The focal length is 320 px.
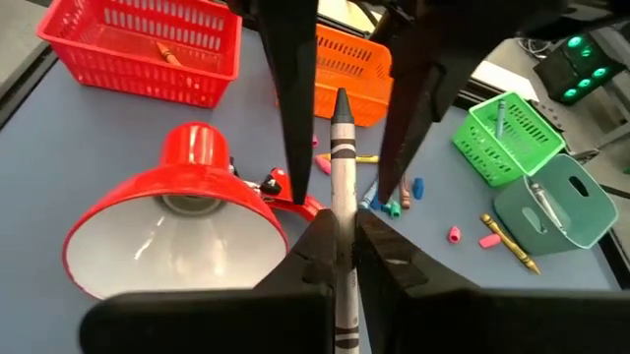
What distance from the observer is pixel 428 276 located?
0.207ft

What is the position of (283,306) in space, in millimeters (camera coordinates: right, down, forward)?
(-3, 15, 36)

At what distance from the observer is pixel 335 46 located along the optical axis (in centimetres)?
41.5

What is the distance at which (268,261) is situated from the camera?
0.223 meters

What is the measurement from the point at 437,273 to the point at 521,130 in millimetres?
545

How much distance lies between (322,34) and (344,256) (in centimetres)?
36.3

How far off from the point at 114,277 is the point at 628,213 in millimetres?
3082

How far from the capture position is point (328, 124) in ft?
1.278

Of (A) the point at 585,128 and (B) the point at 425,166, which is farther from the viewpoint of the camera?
(A) the point at 585,128

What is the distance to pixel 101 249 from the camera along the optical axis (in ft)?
0.624

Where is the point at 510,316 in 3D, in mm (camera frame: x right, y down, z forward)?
(22, 16, 35)

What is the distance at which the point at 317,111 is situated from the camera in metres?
0.379

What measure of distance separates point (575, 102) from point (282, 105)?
364.7cm

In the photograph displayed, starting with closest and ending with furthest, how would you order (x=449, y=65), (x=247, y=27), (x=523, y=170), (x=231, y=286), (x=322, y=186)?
(x=449, y=65) < (x=231, y=286) < (x=322, y=186) < (x=523, y=170) < (x=247, y=27)

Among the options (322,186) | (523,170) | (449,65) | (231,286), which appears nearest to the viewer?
(449,65)

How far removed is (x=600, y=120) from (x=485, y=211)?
3539mm

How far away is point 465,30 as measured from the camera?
9.1 centimetres

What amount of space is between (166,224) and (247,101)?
0.176m

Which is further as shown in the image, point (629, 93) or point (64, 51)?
point (629, 93)

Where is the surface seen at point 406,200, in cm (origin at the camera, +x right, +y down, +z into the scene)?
(10.5, 2.8, 36.0)

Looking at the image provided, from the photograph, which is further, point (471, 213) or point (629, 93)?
point (629, 93)

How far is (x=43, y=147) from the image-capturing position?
0.254 meters

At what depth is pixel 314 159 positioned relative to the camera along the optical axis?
351 millimetres
